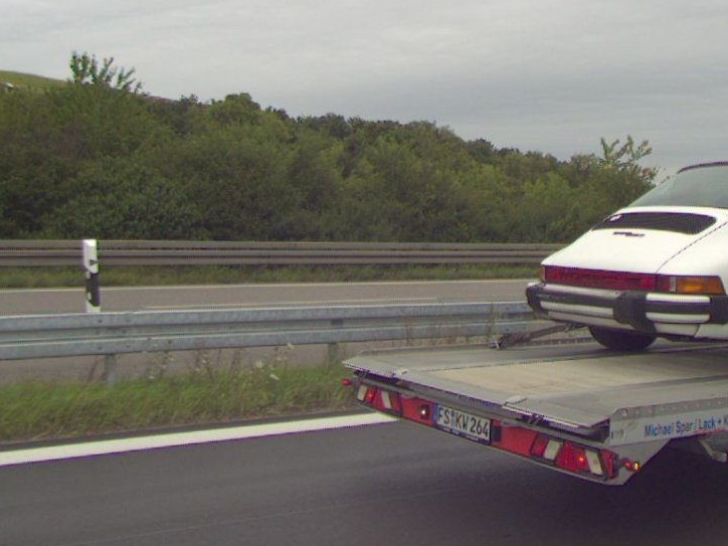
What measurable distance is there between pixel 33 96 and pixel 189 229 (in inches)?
352

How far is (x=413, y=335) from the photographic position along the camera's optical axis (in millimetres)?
4542

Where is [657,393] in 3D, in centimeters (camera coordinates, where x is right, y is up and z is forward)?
(134, -53, 453)

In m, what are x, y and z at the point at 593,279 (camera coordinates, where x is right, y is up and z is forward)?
(1.12, -0.03, 4.78)

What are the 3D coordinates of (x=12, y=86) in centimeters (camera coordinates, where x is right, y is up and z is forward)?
(-1028, 525, 2903)

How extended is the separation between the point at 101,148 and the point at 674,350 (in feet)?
70.9

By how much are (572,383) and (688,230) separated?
42.6 inches

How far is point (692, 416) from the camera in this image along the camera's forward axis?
15.4ft

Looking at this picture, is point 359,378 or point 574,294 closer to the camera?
point 574,294

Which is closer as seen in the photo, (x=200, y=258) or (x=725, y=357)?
(x=725, y=357)

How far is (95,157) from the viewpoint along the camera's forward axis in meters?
25.3

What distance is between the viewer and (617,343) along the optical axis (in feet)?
16.1

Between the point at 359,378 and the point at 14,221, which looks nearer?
the point at 359,378

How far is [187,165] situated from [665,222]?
901 inches

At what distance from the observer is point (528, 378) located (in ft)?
16.8

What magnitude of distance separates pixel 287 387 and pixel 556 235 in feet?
4.81

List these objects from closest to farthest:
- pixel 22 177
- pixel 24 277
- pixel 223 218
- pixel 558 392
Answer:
pixel 558 392, pixel 24 277, pixel 22 177, pixel 223 218

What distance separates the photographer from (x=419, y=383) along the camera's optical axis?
4889 millimetres

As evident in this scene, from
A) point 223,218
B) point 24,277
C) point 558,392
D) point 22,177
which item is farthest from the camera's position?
point 223,218

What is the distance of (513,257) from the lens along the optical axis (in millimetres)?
4593

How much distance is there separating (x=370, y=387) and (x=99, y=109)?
25822 millimetres

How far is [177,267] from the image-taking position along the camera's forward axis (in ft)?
73.8

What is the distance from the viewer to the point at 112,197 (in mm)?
24512
